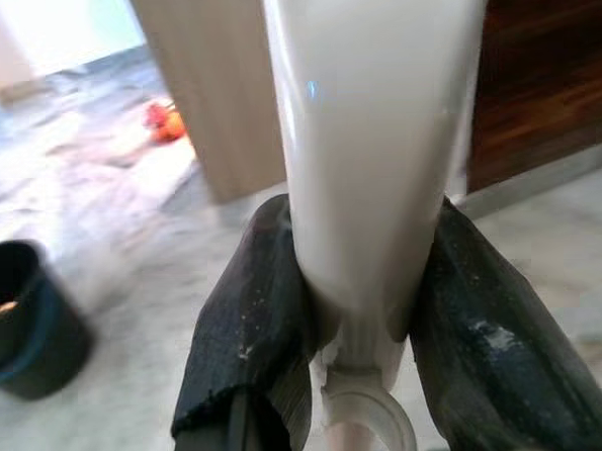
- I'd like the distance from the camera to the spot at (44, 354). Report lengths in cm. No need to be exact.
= 88
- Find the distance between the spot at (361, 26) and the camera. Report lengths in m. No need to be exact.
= 0.08
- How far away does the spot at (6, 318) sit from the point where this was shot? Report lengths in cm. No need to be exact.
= 83
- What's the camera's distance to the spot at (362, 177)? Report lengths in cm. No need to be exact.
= 8
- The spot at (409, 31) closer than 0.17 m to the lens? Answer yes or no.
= yes
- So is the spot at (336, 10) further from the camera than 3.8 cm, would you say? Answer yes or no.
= yes
